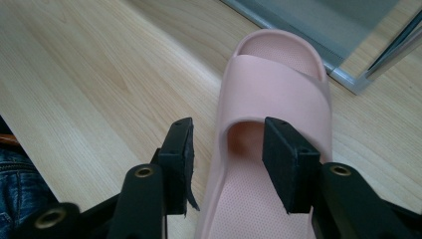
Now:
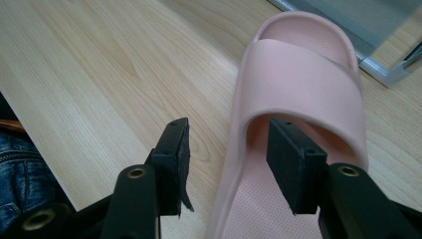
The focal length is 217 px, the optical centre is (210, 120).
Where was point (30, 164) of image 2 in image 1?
[23, 175]
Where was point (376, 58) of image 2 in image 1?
[345, 68]
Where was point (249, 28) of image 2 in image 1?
[230, 43]
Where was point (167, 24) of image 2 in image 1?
[155, 41]
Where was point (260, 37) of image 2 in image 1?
[239, 52]
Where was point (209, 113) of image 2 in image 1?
[195, 122]
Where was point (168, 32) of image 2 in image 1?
[156, 48]
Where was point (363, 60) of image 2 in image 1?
[333, 70]
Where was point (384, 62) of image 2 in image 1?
[352, 71]
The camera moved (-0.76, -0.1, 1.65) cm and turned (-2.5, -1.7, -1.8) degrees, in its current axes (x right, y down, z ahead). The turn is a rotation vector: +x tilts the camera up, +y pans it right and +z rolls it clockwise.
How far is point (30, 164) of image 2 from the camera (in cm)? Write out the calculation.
In image 1: (23, 175)
Lens distortion: small
Corrected for the turn = (23, 175) rotated by (2.5, 1.7, 1.8) degrees = (34, 158)
Shift in y = 158 - 164 = -6 px, too small to triangulate
Depth by eye ≈ 27.6 cm
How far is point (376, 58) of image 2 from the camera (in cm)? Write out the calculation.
In image 1: (345, 68)
Lens distortion: small
Corrected for the turn = (345, 68) rotated by (2.5, 1.7, 1.8) degrees = (357, 61)
Shift in x = 357 - 376 = -19 px
Pixels from centre = 357 - 210 = 147 px
Depth = (focal length × move right - pixels from centre × move ahead) / shift = (217 × (-0.76) - 147 × 1.65) / (-19) = (-164.92 - 242.55) / (-19) = -407.47 / (-19) = 21.4 cm
